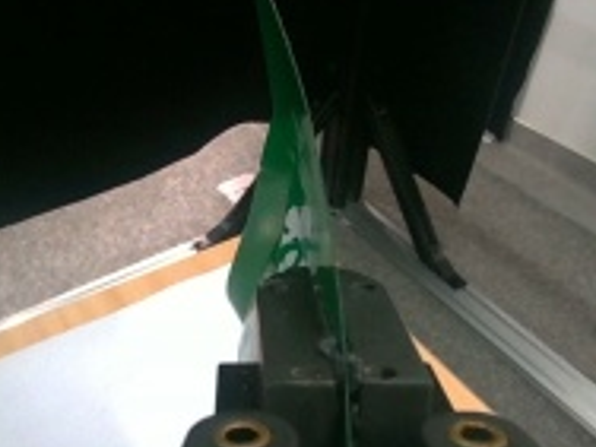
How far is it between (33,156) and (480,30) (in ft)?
2.74

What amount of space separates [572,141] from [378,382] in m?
1.86

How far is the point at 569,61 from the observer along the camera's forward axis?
172.7 centimetres

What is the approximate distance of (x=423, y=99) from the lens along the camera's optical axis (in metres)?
1.42

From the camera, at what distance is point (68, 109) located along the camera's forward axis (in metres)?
1.25

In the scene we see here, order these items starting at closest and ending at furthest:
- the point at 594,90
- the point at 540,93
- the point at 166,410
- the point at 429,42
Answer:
the point at 166,410 < the point at 429,42 < the point at 594,90 < the point at 540,93

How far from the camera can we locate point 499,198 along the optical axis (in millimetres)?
1739

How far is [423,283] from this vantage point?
59.10 inches

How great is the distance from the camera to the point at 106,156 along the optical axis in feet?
4.53

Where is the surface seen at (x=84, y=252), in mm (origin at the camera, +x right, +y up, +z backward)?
(-473, -63, -1490)

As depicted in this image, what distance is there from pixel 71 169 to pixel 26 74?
0.24 meters

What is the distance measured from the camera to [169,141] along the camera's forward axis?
1.46 metres

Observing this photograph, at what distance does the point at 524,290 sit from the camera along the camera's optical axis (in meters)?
1.49

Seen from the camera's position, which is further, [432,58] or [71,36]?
[432,58]

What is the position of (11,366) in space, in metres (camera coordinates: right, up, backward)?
(-0.189, -0.094, -0.434)

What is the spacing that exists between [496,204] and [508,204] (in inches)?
1.22

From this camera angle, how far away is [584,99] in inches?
68.21

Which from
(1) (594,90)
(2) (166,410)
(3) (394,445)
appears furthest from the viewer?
(1) (594,90)

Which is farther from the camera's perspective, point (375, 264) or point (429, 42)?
point (375, 264)

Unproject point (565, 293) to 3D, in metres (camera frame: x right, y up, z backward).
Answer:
(0.567, -0.151, -1.493)

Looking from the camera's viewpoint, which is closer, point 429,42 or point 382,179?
point 429,42

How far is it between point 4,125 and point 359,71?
0.71 m

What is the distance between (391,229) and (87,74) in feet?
2.54
